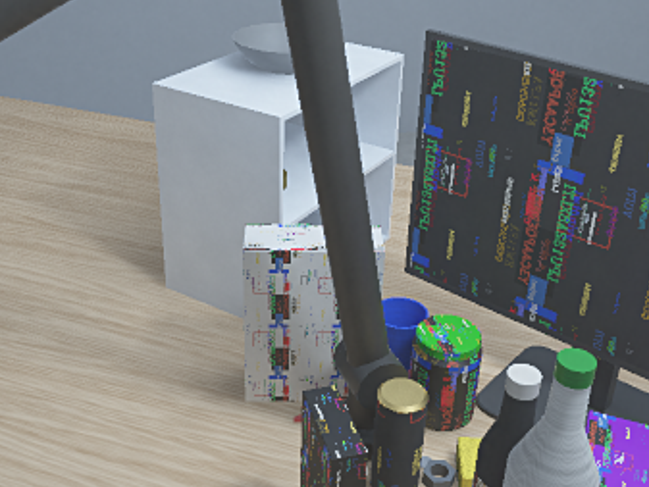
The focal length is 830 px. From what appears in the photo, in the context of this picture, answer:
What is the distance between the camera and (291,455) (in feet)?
3.15

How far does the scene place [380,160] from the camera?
1285mm

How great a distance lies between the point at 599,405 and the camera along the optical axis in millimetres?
1018

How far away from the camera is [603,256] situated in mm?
927

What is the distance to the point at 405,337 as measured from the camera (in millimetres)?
1031

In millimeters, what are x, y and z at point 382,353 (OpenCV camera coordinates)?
(63, 118, 899)

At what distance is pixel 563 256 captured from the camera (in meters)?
0.96

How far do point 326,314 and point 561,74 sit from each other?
38.0 cm

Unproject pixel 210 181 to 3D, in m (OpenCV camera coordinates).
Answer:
(-0.152, -0.083, 1.111)

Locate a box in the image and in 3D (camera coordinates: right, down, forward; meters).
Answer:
[291,312], at (-0.038, 0.081, 0.972)

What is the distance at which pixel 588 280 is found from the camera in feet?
3.12

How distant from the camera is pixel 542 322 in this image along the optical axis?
1.02 meters

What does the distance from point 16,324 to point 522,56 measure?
30.24 inches
